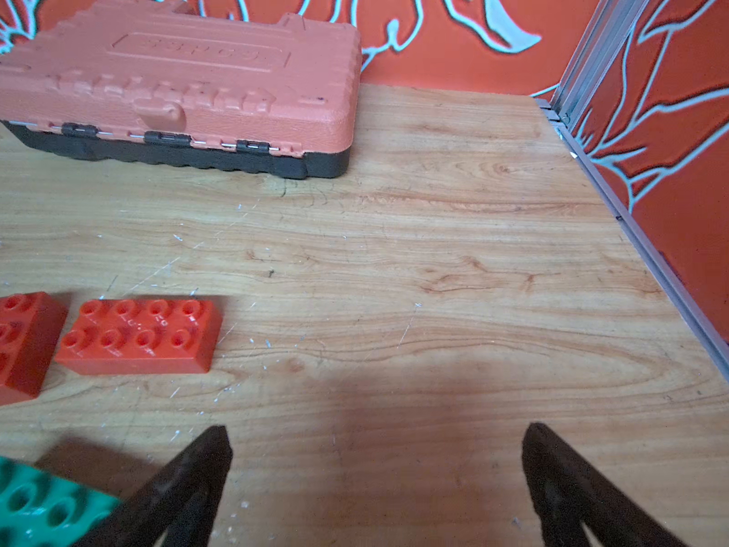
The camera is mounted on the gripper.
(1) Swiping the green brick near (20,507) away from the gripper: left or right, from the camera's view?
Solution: left
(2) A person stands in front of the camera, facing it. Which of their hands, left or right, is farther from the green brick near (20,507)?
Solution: left
